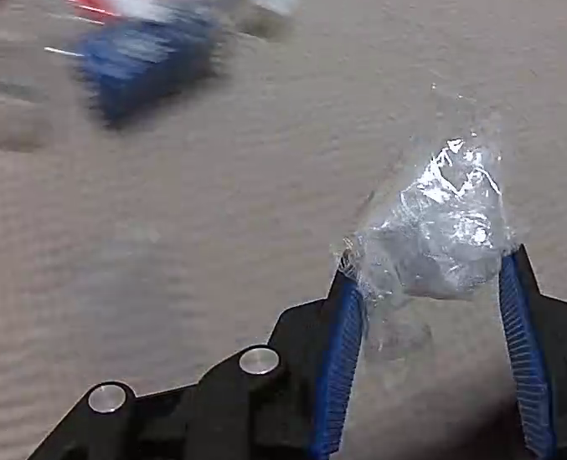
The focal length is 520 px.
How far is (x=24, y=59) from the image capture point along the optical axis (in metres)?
0.489

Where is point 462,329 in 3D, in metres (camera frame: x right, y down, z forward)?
(0.133, 0.080, 0.378)

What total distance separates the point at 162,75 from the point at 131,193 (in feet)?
0.341

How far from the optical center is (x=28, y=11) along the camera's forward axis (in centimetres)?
52.9

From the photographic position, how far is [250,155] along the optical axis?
17.72 inches

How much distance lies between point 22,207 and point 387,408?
1.074 ft

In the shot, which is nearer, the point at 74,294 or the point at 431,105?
the point at 74,294

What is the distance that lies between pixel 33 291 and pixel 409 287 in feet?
1.082

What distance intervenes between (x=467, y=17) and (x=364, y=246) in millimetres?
591

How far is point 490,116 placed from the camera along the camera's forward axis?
19.91 inches

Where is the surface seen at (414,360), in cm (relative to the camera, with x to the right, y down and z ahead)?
(9.1, 9.8, 36.4)

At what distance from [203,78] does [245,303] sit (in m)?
0.238

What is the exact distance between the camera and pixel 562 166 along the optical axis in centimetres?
47.5

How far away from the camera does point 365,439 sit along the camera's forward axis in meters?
0.344

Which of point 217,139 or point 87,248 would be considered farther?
point 217,139

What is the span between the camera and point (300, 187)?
1.431 feet

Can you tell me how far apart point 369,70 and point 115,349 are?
377 millimetres

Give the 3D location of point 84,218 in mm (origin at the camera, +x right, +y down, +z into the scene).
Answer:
(-164, -3, 402)

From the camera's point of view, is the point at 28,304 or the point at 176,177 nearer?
the point at 28,304

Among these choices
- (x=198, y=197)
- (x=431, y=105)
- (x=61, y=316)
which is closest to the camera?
(x=61, y=316)

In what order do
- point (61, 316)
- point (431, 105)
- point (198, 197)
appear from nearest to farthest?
1. point (61, 316)
2. point (198, 197)
3. point (431, 105)

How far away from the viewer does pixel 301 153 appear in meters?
0.457

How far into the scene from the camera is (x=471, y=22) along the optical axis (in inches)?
23.63
